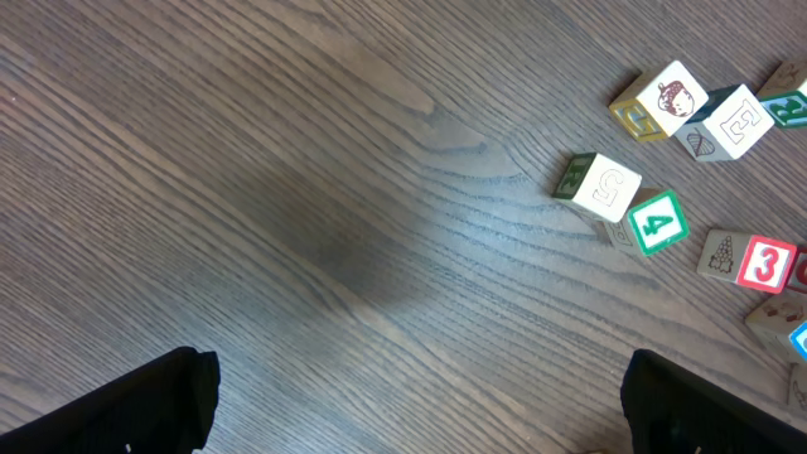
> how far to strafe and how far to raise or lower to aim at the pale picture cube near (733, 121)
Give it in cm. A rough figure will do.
Move the gripper 18 cm right and 3 cm up.
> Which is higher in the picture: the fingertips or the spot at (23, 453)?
The fingertips are higher in the picture.
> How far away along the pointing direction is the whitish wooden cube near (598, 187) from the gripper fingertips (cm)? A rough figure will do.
Around 14 cm to go.
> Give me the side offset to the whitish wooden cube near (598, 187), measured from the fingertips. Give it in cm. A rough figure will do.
Should be 11 cm right.
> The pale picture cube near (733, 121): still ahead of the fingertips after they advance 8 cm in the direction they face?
Yes
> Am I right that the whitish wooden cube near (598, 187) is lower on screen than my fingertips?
No.
